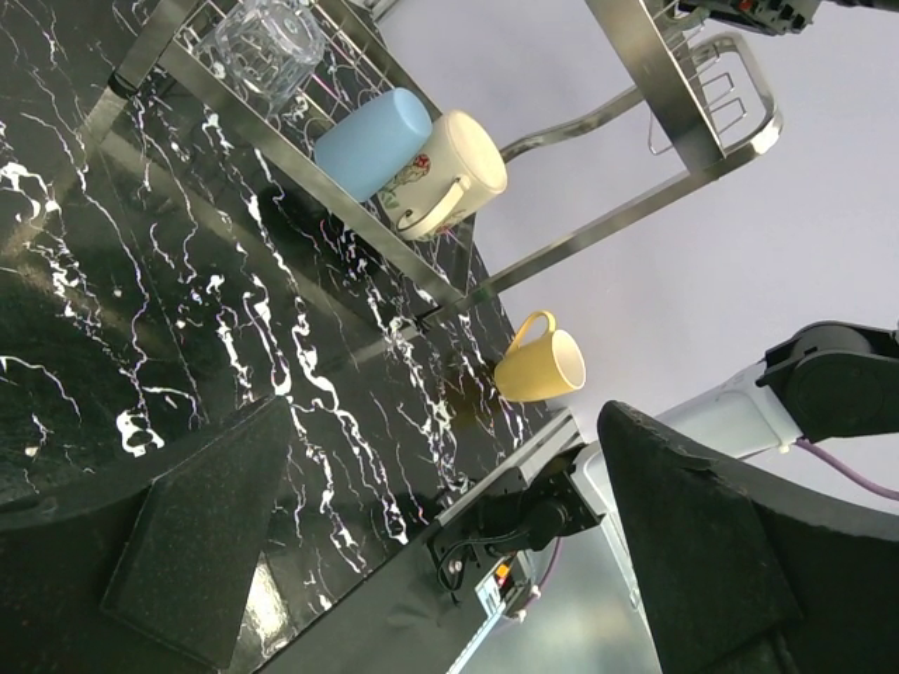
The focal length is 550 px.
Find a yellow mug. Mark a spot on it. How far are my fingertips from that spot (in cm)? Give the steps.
Where the fingertips would meet: at (444, 413), depth ≈ 14.9 cm
Yellow mug: at (544, 368), depth ≈ 69.2 cm
Ahead = object depth - fingertip depth = 69.2 - 14.9 = 54.3 cm
Right of the fingertips ≈ 11.9 cm
Down from the fingertips ≈ 1.4 cm
Total distance = √(ahead² + right² + down²) = √(54.3² + 11.9² + 1.4²) = 55.6 cm
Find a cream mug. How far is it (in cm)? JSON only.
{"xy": [457, 172], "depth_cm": 55.3}
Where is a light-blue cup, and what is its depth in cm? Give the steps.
Location: (379, 139)
Opposite edges: (334, 180), (416, 98)
Size in pixels = √((416 - 334)² + (180 - 98)²) = 116 px
Real size ≈ 11.2 cm
Depth = focal length × real size / size in pixels = 550 × 11.2 / 116 = 53.1 cm
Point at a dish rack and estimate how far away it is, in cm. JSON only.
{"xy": [672, 70], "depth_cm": 40.8}
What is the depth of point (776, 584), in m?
0.07
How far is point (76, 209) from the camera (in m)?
0.40
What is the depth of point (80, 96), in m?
0.43
